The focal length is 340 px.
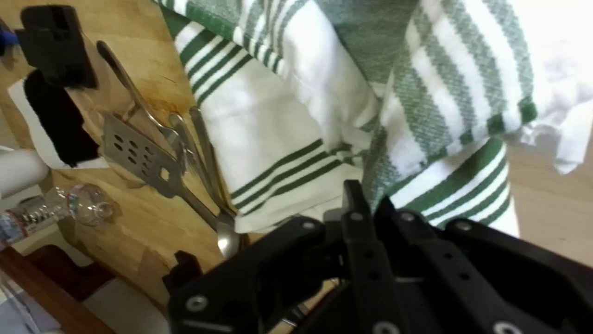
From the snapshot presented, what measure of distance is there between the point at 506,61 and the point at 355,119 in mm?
103

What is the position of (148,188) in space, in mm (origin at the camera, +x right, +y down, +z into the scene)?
(-234, 32, 531)

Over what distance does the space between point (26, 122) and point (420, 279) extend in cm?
83.3

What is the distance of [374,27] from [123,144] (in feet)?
1.32

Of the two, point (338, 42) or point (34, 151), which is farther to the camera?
point (34, 151)

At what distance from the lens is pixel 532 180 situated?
21.9 cm

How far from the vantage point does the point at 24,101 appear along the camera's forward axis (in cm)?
61.8

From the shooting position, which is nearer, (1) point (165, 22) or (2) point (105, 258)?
(1) point (165, 22)

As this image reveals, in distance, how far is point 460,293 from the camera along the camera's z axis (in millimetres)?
80

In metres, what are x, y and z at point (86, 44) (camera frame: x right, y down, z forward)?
(-0.270, -0.157, 0.433)

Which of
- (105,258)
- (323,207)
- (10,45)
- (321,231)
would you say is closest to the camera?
(321,231)

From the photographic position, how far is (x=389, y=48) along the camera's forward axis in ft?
0.77

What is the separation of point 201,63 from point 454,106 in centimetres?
25.1

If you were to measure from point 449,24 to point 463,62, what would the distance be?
16 millimetres

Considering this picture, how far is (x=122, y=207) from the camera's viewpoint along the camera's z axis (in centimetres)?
62.4

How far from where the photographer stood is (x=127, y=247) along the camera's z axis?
710 mm

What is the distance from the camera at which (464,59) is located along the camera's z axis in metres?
0.13

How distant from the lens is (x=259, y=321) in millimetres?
89

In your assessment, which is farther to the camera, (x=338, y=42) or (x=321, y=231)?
(x=338, y=42)

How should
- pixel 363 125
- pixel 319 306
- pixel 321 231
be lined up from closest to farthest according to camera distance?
pixel 319 306 < pixel 321 231 < pixel 363 125

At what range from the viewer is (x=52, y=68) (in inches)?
16.91

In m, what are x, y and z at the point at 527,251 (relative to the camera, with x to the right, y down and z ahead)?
(0.071, 0.026, 0.105)

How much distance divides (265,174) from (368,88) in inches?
5.40
